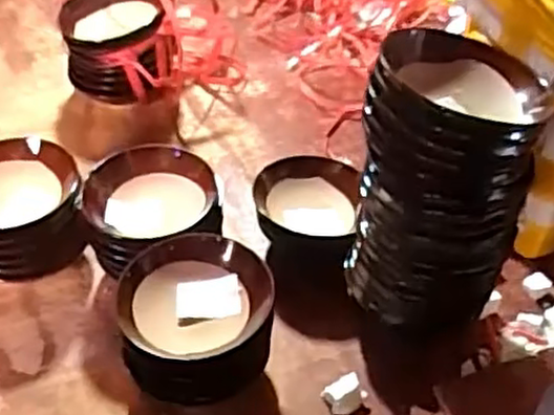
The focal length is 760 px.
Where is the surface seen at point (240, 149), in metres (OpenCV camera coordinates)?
(-0.056, -0.089, 1.172)

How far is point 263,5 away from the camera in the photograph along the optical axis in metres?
1.455

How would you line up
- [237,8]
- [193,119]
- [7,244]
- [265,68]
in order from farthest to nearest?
[237,8], [265,68], [193,119], [7,244]

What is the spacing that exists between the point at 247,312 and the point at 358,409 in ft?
0.559

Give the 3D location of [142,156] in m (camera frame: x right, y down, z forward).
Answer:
(-0.167, -0.063, 0.945)

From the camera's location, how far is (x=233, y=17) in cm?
146.6

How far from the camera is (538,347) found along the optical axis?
0.892 meters

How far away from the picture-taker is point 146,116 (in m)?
1.243

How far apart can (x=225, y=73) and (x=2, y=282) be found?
1.734 ft

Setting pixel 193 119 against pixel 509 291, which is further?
pixel 193 119

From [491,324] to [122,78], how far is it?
25.35 inches

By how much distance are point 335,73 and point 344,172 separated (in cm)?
31.5

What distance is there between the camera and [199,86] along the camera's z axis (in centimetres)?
127.1

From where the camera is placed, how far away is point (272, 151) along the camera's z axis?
1164 millimetres

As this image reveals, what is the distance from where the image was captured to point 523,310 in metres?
0.945

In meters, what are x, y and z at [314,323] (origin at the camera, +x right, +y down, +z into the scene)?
(0.046, 0.145, 0.944)

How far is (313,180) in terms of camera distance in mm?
1023

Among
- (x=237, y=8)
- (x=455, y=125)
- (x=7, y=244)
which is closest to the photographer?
(x=455, y=125)

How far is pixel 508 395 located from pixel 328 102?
585 millimetres

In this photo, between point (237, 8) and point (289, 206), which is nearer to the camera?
point (289, 206)

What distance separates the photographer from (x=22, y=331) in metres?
0.917

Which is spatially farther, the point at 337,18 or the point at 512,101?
the point at 337,18

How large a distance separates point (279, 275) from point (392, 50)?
0.318 meters
